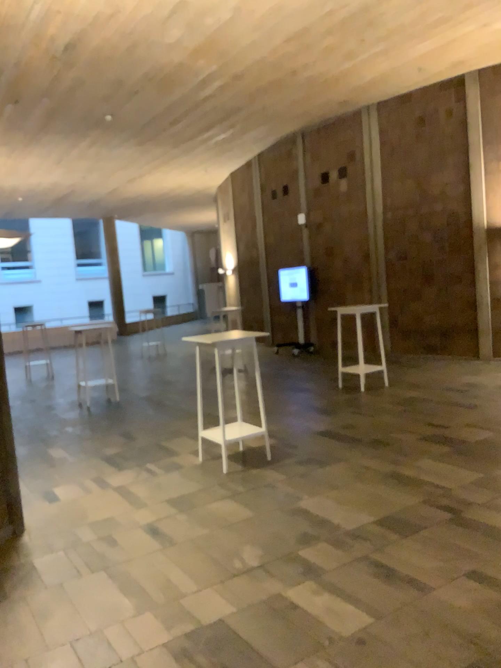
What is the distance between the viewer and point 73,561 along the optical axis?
3.46 metres

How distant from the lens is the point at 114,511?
417cm

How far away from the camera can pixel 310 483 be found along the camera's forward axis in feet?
14.5

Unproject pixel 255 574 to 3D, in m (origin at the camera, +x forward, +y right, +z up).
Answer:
(3.12, 0.04, -1.37)

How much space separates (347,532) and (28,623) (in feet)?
6.12

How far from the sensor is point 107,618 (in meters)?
2.83

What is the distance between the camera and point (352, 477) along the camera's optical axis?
175 inches

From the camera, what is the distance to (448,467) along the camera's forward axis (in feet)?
14.8

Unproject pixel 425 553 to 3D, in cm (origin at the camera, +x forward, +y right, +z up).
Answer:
(319, 100, -128)

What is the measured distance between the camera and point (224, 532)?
12.0 feet

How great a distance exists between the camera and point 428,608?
2.67 meters

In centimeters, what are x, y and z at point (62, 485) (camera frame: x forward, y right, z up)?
(480, -160, -136)

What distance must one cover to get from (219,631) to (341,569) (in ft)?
2.63

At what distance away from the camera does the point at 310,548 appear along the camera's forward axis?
11.0 ft
